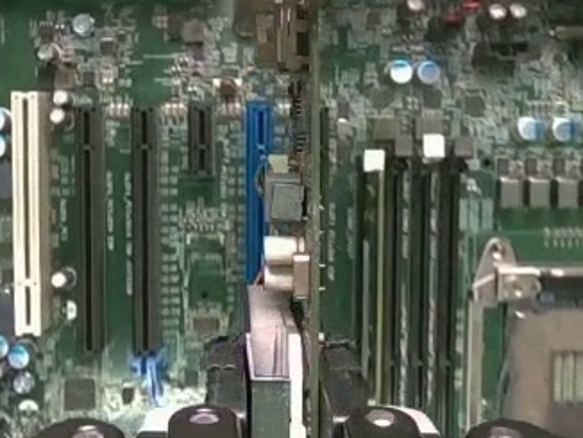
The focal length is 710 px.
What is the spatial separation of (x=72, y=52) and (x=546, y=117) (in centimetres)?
17.4

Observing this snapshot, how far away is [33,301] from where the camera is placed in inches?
9.54

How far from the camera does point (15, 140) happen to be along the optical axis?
23.6 cm

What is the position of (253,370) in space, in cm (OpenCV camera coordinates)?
(-0.8, 2.9, 13.7)

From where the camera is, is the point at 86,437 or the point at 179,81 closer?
the point at 86,437

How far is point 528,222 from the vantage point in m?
0.266

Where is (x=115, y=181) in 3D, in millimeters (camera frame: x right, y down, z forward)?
(-64, -14, 252)

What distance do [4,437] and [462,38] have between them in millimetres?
224

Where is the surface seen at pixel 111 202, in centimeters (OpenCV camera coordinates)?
(-6.6, -0.6, 25.3)

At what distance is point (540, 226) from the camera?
0.873 feet

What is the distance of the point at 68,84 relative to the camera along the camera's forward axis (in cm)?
24.6

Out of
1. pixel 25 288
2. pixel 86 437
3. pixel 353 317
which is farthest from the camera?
pixel 353 317

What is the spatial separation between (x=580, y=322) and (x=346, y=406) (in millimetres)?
177

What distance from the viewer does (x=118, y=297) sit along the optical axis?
258 mm

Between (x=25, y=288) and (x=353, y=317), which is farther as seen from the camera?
(x=353, y=317)

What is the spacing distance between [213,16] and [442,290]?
0.426 ft

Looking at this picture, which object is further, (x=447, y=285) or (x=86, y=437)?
(x=447, y=285)

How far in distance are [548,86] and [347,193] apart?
0.271 feet

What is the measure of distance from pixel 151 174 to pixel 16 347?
79mm

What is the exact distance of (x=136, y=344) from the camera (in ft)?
0.844

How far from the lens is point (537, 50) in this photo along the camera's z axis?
257 millimetres

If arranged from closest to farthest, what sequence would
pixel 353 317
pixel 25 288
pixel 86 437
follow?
pixel 86 437 < pixel 25 288 < pixel 353 317

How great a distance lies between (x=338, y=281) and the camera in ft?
0.862
